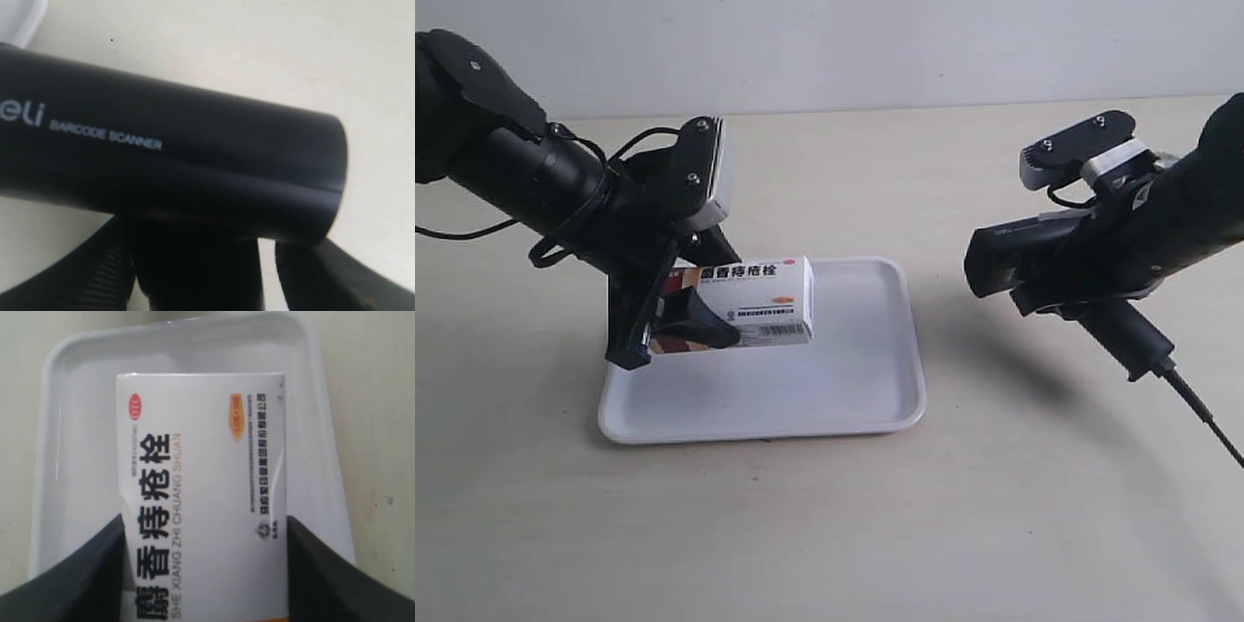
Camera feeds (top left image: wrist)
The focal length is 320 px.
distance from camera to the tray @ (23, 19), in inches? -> Approximately 7.2 inches
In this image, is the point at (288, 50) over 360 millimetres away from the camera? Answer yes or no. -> No
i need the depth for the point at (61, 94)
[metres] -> Approximately 0.074 metres
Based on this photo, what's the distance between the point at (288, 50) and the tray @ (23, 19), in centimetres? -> Approximately 15.7 centimetres
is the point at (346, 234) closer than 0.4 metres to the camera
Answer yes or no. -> Yes
